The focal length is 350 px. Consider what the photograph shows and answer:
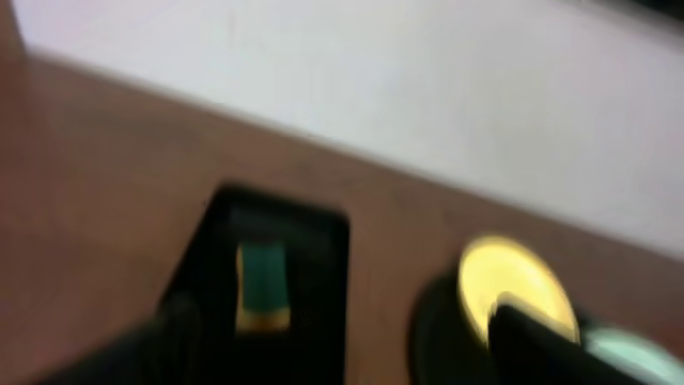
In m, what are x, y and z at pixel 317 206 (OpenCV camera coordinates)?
(-0.038, 0.020, 0.503)

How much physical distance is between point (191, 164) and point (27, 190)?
0.633 feet

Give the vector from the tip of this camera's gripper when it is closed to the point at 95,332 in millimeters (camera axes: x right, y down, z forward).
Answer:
(-239, 100, 236)

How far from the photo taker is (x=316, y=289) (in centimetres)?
43.6

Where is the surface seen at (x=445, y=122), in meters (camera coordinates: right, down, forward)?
(0.187, -0.131, 0.643)

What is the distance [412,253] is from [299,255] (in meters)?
0.176

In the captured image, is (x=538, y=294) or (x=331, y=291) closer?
(x=331, y=291)

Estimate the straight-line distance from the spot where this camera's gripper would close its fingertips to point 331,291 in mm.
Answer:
355

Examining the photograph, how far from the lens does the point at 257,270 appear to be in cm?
39.9

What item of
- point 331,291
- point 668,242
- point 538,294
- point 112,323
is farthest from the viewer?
point 668,242

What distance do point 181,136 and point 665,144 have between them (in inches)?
33.97

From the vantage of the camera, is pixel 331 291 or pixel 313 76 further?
pixel 313 76

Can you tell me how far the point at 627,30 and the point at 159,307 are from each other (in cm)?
73.2

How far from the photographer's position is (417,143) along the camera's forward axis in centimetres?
68.0

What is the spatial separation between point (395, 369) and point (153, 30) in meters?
0.627

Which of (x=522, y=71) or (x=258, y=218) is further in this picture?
(x=522, y=71)

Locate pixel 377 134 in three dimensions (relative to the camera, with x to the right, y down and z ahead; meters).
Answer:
(0.065, -0.114, 0.672)

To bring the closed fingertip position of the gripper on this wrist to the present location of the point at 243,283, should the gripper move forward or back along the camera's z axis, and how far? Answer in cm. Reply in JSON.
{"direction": "forward", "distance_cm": 28.9}

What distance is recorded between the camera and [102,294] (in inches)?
14.06

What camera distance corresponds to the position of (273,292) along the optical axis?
15.18 inches

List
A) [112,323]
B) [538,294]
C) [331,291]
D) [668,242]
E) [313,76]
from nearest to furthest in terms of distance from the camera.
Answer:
[112,323], [331,291], [538,294], [313,76], [668,242]

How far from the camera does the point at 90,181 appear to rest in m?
0.451

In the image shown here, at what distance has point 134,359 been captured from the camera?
67 millimetres

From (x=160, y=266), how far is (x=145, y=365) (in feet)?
1.219

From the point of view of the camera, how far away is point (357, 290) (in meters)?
0.455

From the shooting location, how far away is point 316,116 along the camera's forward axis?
65.5 centimetres

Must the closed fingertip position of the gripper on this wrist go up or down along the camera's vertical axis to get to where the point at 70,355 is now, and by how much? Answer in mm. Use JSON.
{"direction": "down", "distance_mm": 114}
